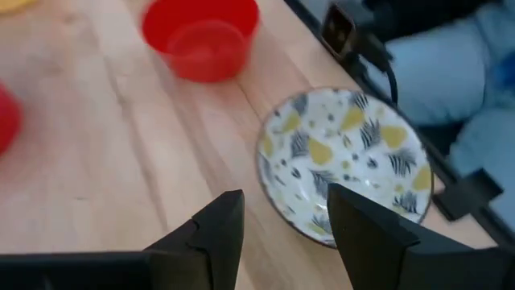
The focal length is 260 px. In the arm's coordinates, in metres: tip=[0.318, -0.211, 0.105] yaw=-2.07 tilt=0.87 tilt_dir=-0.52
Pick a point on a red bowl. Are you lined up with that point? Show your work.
Red bowl: at (201, 40)
Where the gripper would land, going straight down: (270, 240)
Gap right in the image ≈ -0.078 m
Gap up in the image ≈ 0.222 m
Image right, in the arm's axes = (cos(yaw), sin(yaw)) = (cos(-2.07), sin(-2.07)) = (-0.479, -0.878)
Image up, in the arm's axes = (-sin(yaw), cos(yaw)) = (0.878, -0.479)
Move = gap right × image right + gap up × image up = -0.078 × (-0.479, -0.878) + 0.222 × (0.878, -0.479) = (0.232, -0.038) m
Target = tip + move = (0.318, -0.211) + (0.232, -0.038) = (0.550, -0.249) m
Distance to move = √(0.232² + (-0.038)²) = 0.235 m
Lined up (within 0.02 m)? 0.235 ≥ 0.02, so no
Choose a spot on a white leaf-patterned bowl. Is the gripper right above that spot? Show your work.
White leaf-patterned bowl: at (346, 161)
Where the gripper would land, going straight down: (270, 240)
Gap right in the image ≈ 0.066 m
Gap up in the image ≈ 0.063 m
Image right, in the arm's axes = (cos(yaw), sin(yaw)) = (cos(-2.07), sin(-2.07)) = (-0.479, -0.878)
Image up, in the arm's axes = (-sin(yaw), cos(yaw)) = (0.878, -0.479)
Move = gap right × image right + gap up × image up = 0.066 × (-0.479, -0.878) + 0.063 × (0.878, -0.479) = (0.024, -0.088) m
Target = tip + move = (0.318, -0.211) + (0.024, -0.088) = (0.342, -0.299) m
Distance to move = √(0.024² + (-0.088)²) = 0.091 m
Lined up (within 0.02 m)? 0.091 ≥ 0.02, so no
